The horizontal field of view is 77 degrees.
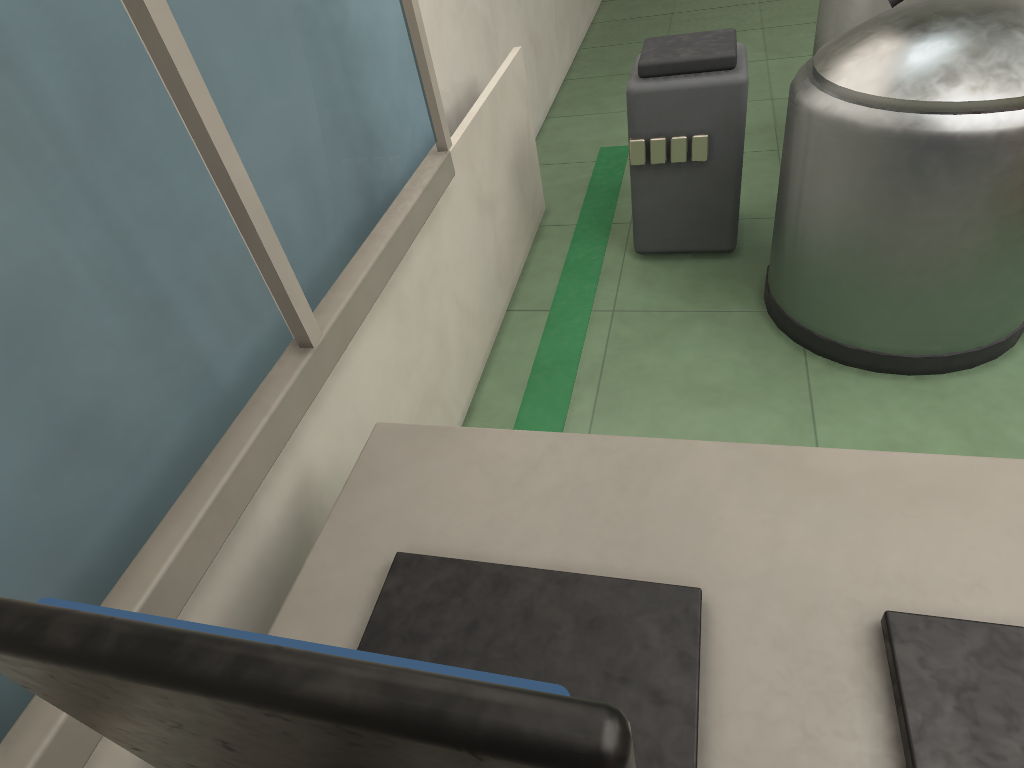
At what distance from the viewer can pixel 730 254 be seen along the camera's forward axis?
10.387 ft

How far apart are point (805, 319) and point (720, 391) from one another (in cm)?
44.7

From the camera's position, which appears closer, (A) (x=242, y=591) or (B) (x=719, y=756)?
(B) (x=719, y=756)

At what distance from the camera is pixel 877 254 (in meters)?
2.158

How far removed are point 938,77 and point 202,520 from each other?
2.249 m

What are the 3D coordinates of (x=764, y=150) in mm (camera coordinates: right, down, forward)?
(1531, -1416, 3899)

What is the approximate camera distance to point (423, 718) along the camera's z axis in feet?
1.513

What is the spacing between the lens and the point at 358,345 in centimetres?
180.6

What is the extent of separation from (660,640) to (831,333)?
1883mm

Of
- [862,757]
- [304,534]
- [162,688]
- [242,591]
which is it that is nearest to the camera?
[162,688]

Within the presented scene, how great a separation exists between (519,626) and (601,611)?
0.439ft

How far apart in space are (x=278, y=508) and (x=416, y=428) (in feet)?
1.228

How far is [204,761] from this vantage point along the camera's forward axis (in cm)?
71.6

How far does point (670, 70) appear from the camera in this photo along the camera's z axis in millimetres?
2688

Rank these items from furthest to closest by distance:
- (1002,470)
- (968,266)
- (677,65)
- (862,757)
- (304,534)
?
(677,65) → (968,266) → (304,534) → (1002,470) → (862,757)

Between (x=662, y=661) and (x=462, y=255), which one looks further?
(x=462, y=255)

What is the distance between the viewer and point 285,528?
151.4 cm

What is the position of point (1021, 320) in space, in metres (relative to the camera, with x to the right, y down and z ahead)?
(1.854, -0.231, 2.339)

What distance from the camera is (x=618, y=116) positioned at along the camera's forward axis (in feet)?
15.298

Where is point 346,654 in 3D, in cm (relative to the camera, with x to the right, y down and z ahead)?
(-13.8, 22.6, 53.8)

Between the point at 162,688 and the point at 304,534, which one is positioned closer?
the point at 162,688

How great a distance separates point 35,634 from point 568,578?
0.735 metres

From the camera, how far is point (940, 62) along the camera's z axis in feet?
6.158
